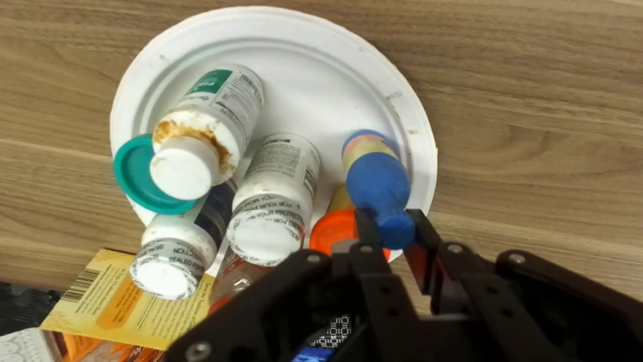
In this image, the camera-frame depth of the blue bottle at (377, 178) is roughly seven inches.
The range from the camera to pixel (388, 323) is three inches.
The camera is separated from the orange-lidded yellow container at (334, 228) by nine inches.
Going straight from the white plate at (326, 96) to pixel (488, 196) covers five inches.
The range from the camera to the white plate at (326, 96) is nine inches.
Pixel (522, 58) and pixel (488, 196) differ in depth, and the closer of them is pixel (522, 58).
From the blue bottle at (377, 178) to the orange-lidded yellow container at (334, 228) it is two inches.
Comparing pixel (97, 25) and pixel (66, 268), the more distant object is pixel (66, 268).
